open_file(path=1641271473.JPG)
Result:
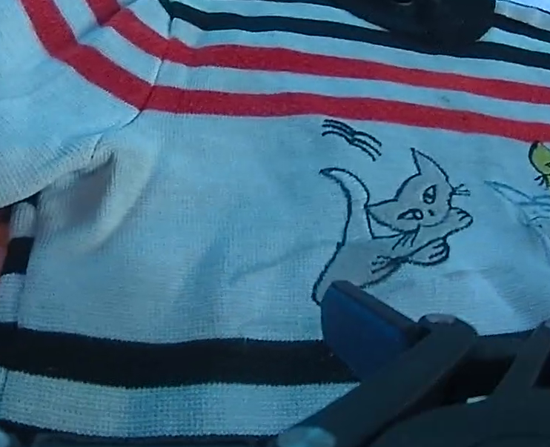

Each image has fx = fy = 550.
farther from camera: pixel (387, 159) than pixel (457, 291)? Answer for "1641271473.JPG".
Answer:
yes
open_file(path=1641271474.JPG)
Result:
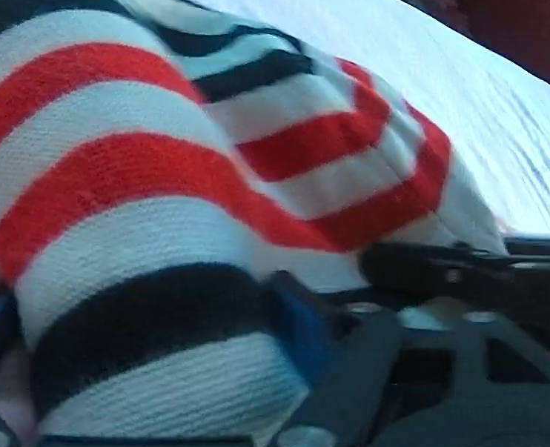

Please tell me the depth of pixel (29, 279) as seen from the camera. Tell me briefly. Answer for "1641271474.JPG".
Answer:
Pixel (29, 279) lies at roughly 11.3 centimeters from the camera.
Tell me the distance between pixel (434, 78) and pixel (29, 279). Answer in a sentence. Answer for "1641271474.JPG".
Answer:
The direct distance between pixel (434, 78) and pixel (29, 279) works out to 43.5 centimeters.
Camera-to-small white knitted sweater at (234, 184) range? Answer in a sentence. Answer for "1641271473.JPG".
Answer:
The estimated depth of the small white knitted sweater at (234, 184) from the camera is 22.4 centimeters.
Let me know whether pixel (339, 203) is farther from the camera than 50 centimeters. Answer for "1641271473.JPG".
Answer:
no
